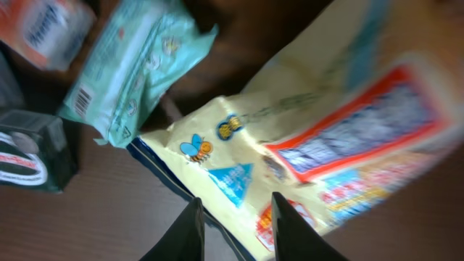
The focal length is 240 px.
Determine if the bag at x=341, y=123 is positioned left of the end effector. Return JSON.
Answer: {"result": false}
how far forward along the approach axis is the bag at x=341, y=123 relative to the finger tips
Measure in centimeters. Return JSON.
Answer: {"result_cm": 4.0}
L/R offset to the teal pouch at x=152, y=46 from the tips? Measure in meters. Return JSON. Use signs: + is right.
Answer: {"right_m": -0.047}
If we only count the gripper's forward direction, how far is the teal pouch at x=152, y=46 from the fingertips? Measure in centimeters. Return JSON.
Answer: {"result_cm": 7.8}
